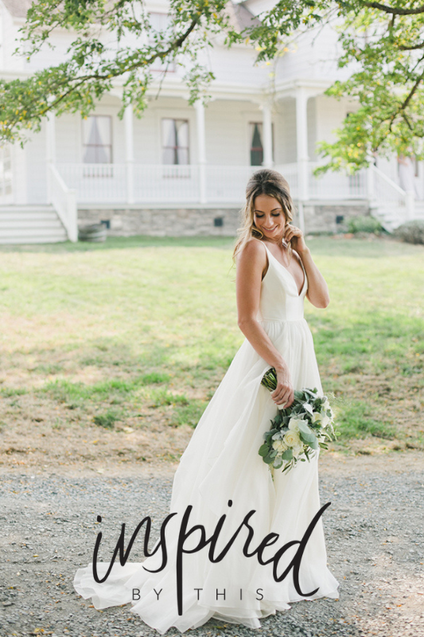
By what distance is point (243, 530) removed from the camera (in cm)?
314

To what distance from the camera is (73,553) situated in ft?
12.7

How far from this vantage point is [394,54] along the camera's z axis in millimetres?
7520

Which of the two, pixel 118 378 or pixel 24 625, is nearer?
pixel 24 625

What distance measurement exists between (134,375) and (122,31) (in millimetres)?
3970

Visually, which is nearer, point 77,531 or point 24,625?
point 24,625

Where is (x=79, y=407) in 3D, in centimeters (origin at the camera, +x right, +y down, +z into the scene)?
(-144, 97, 730)

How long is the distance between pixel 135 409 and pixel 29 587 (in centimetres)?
395

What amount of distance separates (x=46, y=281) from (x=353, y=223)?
10.4 metres

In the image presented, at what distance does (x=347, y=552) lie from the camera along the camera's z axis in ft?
12.8

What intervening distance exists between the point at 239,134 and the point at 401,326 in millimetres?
14513

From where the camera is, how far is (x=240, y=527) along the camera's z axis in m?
3.12

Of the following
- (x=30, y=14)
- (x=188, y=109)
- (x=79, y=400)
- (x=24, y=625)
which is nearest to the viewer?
(x=24, y=625)

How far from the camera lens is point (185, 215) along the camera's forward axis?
1969 centimetres

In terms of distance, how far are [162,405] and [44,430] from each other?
1.41 meters

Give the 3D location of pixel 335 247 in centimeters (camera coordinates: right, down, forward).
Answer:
(303, -175, 1644)

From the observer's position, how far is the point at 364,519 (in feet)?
14.7

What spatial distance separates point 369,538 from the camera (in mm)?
4129

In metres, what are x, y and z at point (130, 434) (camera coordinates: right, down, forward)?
(-0.82, 1.17, 6.73)

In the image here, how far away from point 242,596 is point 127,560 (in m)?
0.95

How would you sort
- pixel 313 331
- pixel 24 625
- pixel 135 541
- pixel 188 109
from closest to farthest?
pixel 24 625 → pixel 135 541 → pixel 313 331 → pixel 188 109

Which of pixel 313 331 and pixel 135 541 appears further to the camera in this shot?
pixel 313 331

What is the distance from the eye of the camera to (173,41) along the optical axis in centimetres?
699
